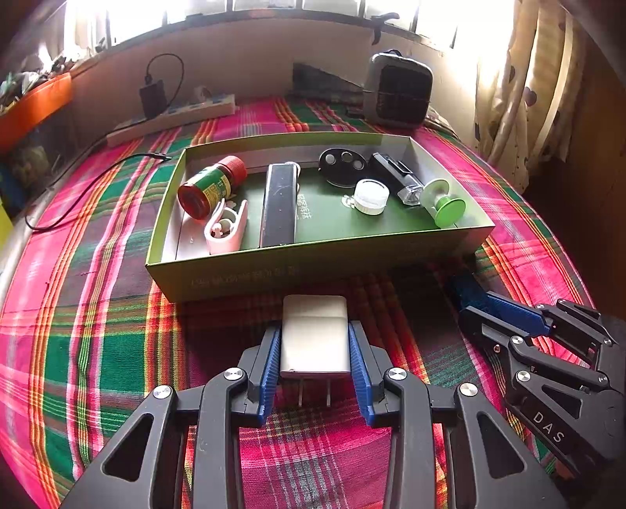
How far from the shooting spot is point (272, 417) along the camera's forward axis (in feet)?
0.328

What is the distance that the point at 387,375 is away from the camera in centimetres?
7.7

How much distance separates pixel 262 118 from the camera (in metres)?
0.332

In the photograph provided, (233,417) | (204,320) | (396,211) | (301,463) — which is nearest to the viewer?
(233,417)

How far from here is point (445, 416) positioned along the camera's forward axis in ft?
0.202

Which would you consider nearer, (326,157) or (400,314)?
(400,314)

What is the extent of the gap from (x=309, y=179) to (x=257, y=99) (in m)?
0.350

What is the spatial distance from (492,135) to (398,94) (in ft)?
1.027

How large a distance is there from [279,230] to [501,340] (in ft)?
0.483

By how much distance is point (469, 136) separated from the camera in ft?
1.489

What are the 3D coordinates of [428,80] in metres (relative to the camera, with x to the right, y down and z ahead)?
(0.189, -0.304, 0.273)

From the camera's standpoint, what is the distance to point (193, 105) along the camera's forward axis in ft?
1.066

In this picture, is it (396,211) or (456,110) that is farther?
(456,110)

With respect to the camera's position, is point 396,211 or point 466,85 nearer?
point 396,211

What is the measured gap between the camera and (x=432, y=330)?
0.135 meters

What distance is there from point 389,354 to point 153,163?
0.320m

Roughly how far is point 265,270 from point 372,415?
87 millimetres

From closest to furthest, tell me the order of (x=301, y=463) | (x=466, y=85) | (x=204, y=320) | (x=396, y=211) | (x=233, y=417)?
1. (x=233, y=417)
2. (x=301, y=463)
3. (x=204, y=320)
4. (x=396, y=211)
5. (x=466, y=85)

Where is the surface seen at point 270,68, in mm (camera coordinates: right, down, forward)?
(-86, -410, 371)

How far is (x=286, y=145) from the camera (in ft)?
0.691

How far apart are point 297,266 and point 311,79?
1.543 ft

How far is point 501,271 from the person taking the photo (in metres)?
0.169

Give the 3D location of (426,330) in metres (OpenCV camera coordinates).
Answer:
(0.071, 0.040, 0.135)
